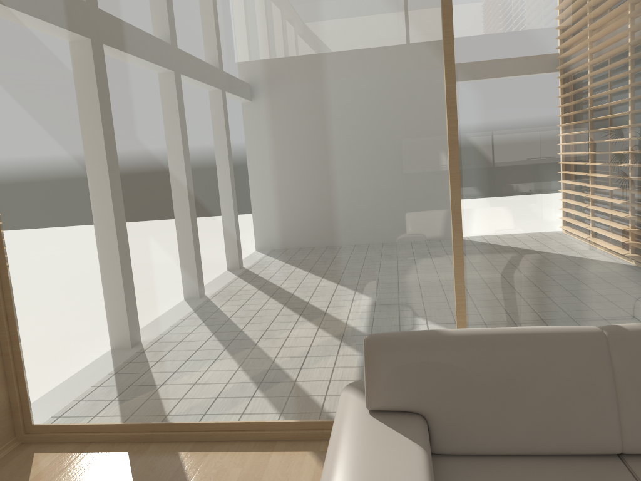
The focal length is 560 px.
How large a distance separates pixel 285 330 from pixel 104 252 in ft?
3.64

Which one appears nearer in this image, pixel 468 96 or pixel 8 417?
pixel 468 96

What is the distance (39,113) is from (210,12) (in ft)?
3.62

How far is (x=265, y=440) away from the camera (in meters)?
3.14

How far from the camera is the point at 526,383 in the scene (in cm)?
201

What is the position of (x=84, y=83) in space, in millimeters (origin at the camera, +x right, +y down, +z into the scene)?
(-1274, -845, 2993)

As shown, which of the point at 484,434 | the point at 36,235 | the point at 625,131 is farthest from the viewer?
the point at 36,235

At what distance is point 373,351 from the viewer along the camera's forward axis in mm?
2135

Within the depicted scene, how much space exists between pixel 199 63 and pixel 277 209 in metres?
0.86

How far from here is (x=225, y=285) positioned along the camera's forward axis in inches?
120

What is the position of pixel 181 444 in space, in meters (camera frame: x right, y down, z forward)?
(-0.79, 1.17, 3.17)

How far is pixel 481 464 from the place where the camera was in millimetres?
1961

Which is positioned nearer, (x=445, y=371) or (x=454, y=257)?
(x=445, y=371)

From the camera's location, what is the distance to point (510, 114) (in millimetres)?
2711

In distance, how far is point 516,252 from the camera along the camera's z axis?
281cm

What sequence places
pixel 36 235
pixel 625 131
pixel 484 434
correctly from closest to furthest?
1. pixel 484 434
2. pixel 625 131
3. pixel 36 235

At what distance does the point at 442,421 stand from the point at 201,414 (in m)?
1.66

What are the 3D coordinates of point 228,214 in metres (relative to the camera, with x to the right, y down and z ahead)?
(-0.50, -0.14, 3.00)

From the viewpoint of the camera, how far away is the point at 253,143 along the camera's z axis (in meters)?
2.92

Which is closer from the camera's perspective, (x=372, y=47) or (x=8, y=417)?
(x=372, y=47)

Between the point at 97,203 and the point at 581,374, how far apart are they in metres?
2.53

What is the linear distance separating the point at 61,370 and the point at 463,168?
2.56 m

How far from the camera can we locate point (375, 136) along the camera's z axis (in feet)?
9.30
